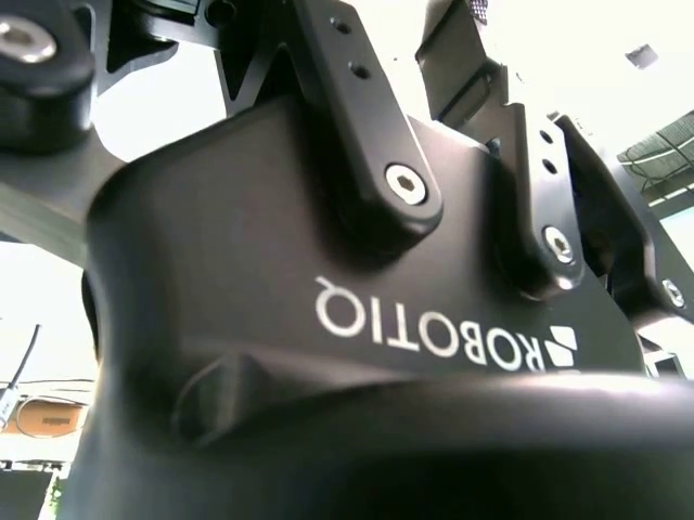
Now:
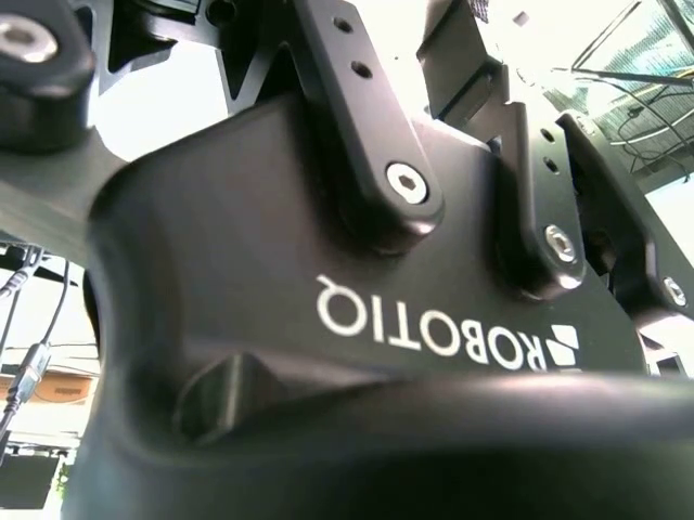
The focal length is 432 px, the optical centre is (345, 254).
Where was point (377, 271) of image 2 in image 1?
moved
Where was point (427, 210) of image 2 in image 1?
moved
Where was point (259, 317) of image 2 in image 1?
moved
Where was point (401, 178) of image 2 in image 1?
moved
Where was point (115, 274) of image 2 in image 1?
on the gripper
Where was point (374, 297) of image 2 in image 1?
moved
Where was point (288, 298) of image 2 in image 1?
moved
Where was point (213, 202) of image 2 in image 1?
moved
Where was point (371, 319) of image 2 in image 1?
moved
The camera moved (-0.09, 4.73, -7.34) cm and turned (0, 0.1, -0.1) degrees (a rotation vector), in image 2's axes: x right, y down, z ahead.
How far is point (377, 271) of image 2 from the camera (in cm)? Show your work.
Same point in image 1: it moved, so can't triangulate
Estimated depth ~ 7.8 cm
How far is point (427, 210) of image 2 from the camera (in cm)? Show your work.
Same point in image 1: it moved, so can't triangulate
Estimated depth ~ 8.0 cm
